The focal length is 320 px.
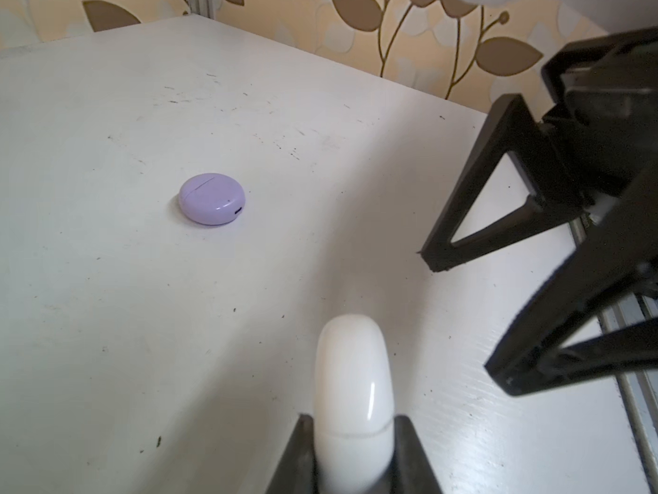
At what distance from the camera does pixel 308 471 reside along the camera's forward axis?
0.072 m

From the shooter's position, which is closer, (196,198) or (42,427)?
(42,427)

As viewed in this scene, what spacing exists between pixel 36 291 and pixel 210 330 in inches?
4.21

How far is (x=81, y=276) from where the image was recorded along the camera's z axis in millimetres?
220

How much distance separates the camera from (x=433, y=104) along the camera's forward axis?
0.534 meters

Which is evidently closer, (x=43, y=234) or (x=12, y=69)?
(x=43, y=234)

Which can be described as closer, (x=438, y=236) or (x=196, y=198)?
(x=438, y=236)

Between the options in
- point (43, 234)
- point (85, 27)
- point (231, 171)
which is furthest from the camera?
point (85, 27)

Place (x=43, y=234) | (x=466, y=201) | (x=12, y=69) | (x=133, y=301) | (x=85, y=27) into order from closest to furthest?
1. (x=466, y=201)
2. (x=133, y=301)
3. (x=43, y=234)
4. (x=12, y=69)
5. (x=85, y=27)

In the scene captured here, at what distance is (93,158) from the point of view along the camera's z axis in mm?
304

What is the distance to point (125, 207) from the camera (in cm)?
26.8

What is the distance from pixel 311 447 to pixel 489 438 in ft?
0.501

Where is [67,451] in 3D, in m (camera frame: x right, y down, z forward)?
(-0.119, 0.088, 0.155)

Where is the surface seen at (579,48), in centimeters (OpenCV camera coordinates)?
(9.9, -7.3, 11.7)

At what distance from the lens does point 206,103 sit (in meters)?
0.411

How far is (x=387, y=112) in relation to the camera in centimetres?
48.1

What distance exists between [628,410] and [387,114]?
41.8cm

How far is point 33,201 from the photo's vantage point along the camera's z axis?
259 mm

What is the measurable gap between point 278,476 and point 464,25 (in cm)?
68.5

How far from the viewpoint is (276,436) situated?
0.168m

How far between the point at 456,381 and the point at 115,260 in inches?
9.58

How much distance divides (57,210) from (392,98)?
17.96 inches

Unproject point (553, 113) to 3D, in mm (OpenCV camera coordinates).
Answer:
(99, -55, 132)
